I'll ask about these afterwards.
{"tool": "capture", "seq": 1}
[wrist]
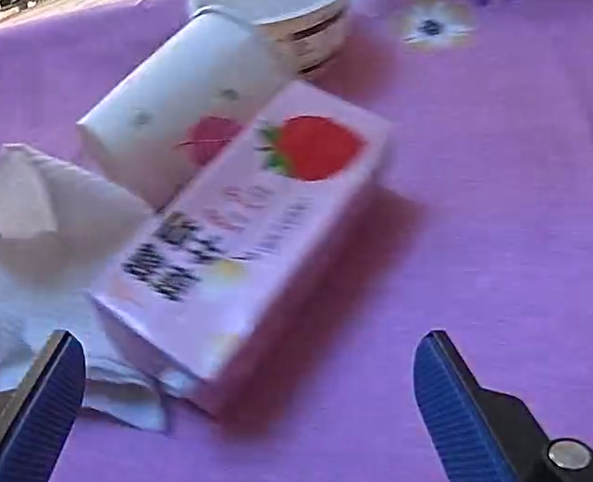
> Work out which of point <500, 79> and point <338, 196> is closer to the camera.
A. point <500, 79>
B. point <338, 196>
B. point <338, 196>
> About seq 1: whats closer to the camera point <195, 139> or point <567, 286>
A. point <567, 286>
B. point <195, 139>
A. point <567, 286>
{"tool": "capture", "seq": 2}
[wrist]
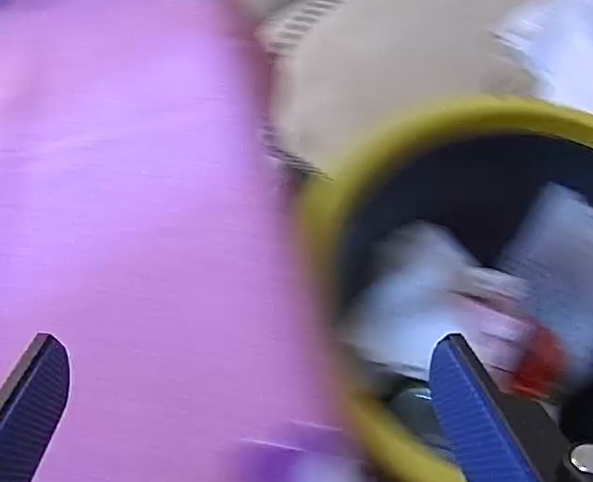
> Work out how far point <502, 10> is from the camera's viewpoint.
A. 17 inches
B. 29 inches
B. 29 inches
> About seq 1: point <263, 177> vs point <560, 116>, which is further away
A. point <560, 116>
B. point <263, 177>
A. point <560, 116>
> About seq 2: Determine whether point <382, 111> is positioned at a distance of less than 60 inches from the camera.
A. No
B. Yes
B. Yes
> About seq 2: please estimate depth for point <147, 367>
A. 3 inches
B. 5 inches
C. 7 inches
C. 7 inches
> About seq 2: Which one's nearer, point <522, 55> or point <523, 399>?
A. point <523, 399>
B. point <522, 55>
A. point <523, 399>
